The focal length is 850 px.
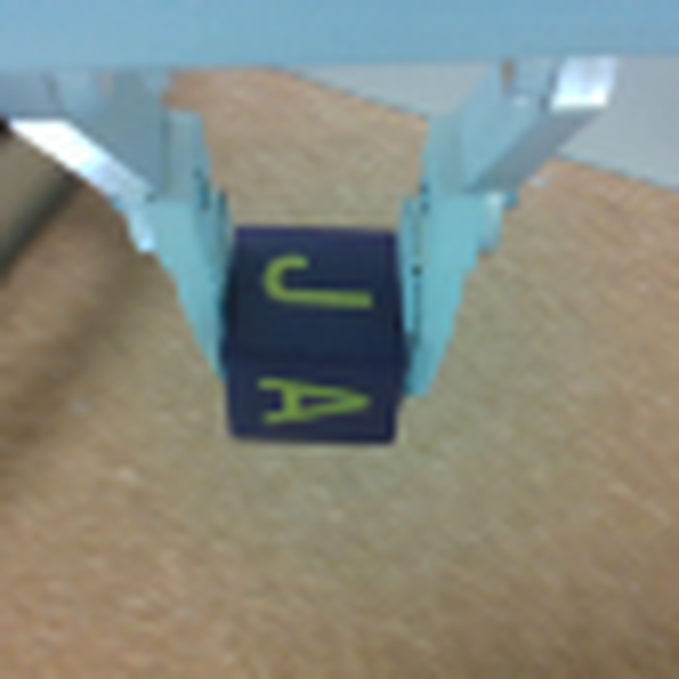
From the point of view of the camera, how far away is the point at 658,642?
401 mm

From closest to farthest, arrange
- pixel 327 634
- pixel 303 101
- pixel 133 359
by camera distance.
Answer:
1. pixel 327 634
2. pixel 133 359
3. pixel 303 101

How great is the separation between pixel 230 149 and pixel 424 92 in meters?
0.135

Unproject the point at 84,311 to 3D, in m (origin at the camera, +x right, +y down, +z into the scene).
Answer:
(-0.153, -0.017, 0.496)

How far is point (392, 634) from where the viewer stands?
1.334 ft

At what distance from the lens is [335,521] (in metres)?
0.431

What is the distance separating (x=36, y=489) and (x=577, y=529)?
0.909ft

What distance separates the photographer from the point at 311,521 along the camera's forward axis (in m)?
0.431

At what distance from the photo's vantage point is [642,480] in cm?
43.9

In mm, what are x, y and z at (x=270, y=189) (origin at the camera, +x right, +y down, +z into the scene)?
(-47, -93, 523)

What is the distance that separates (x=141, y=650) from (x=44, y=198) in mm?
277

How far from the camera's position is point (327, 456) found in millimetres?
447

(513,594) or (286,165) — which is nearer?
(513,594)

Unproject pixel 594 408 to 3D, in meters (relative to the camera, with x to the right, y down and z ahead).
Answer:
(0.132, 0.036, 0.457)

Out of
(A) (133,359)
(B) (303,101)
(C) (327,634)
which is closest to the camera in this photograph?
(C) (327,634)

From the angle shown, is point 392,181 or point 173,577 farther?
point 392,181

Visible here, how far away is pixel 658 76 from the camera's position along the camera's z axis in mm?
562

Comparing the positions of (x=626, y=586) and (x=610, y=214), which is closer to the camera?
(x=626, y=586)

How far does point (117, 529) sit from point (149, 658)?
6.5 centimetres

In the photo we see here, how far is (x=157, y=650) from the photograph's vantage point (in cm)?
40.2

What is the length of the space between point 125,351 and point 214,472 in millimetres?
92

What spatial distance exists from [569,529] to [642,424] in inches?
2.84

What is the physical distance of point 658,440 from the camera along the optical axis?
0.449 metres
